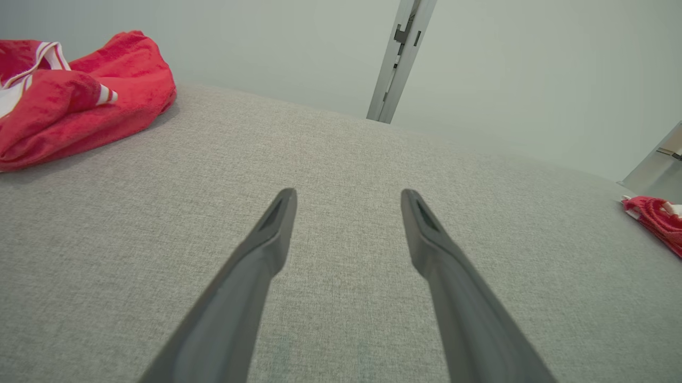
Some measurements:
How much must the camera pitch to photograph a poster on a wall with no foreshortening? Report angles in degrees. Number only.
42
